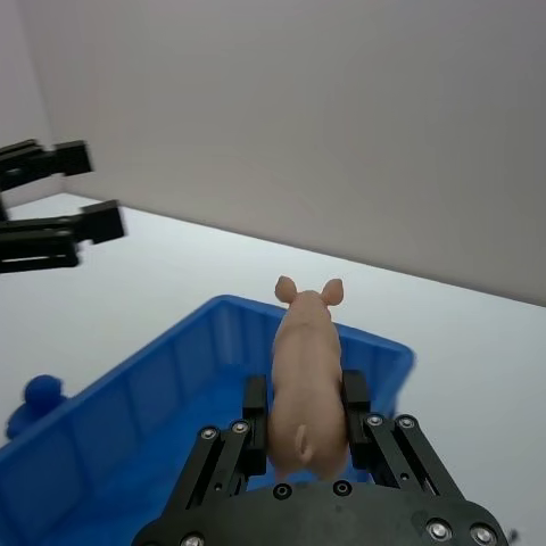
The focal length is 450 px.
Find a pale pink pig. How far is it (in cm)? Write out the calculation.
Position in the image: (307, 354)
Edges: (272, 378), (340, 378)
Size in the image = 340 - 272 = 68 px
Actual size ≈ 2.4 cm
Distance = focal length * actual size / size in the image = 450 * 2.4 / 68 = 15.9 cm
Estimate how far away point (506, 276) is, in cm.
51.7
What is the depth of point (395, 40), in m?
0.48
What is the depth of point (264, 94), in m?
0.59
